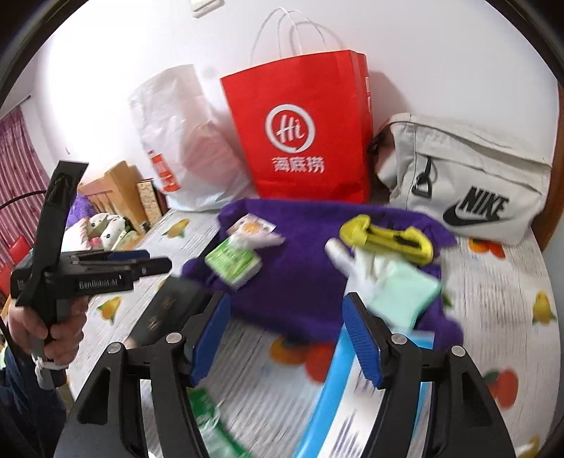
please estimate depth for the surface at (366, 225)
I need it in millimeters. 214 mm
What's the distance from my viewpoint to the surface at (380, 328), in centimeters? 8.1 cm
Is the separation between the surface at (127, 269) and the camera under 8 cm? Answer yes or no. no
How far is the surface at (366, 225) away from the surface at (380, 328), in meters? 0.149 m
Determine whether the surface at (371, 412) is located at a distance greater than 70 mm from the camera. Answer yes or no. yes
